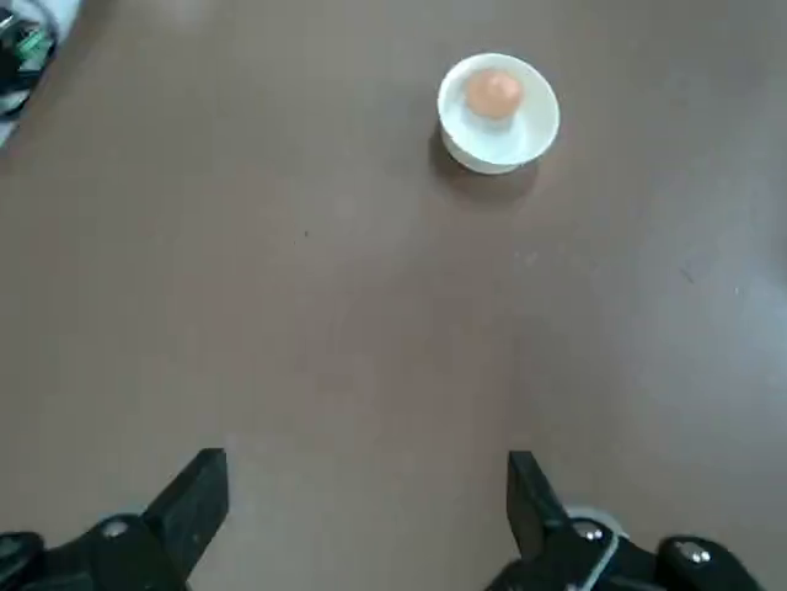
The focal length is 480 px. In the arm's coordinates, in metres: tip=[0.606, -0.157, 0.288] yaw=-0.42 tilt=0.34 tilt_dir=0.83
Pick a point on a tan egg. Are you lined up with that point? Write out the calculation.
Tan egg: pixel (493, 91)
Spot straight below the gripper: (357, 418)
Gap right in the picture ≈ 0.131 m
Gap up in the picture ≈ 0.316 m
Picture right, in the arm's axes = (cos(yaw), sin(yaw)) = (cos(-0.42), sin(-0.42)) = (0.913, -0.408)
Picture up, in the arm's axes = (-sin(yaw), cos(yaw)) = (0.408, 0.913)
Move = gap right · picture right + gap up · picture up = 0.131 · (0.913, -0.408) + 0.316 · (0.408, 0.913) = (0.249, 0.235) m
New position = tip + move = (0.606, -0.157) + (0.249, 0.235) = (0.855, 0.078) m
Distance to move = √(0.249² + 0.235²) = 0.342 m
Lined up (within 0.02 m)? 0.342 ≥ 0.02, so no
